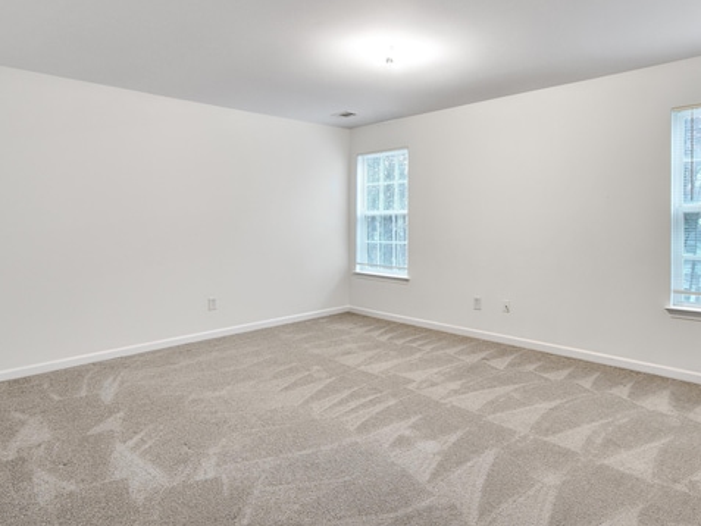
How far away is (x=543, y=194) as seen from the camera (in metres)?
4.16

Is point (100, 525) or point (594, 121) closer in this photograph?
point (100, 525)

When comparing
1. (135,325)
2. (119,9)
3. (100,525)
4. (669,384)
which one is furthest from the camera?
(135,325)

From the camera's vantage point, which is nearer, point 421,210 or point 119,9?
point 119,9

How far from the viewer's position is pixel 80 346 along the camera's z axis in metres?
4.19

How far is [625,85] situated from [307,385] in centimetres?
344

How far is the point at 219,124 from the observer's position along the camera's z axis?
4.93 m

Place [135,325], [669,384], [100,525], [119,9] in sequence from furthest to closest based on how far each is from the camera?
[135,325] → [669,384] → [119,9] → [100,525]

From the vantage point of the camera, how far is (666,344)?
3.45m

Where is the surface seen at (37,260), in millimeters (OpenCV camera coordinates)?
(-2495, -22, 3960)

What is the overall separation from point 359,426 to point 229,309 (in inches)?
107

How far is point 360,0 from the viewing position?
8.21ft

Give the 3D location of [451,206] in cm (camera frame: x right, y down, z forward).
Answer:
(110, -61, 493)

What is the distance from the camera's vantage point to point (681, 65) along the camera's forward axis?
3.25 m

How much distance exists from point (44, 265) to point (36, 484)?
2207 mm

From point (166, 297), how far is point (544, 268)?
361 cm

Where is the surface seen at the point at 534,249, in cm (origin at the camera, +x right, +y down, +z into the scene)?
(174, -13, 426)

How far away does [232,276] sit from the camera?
5145 mm

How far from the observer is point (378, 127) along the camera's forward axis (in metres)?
5.70

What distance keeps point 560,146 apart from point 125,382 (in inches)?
160

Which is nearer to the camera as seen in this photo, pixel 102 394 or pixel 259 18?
pixel 259 18

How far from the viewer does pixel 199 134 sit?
4792mm

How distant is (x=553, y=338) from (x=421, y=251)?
1747 mm
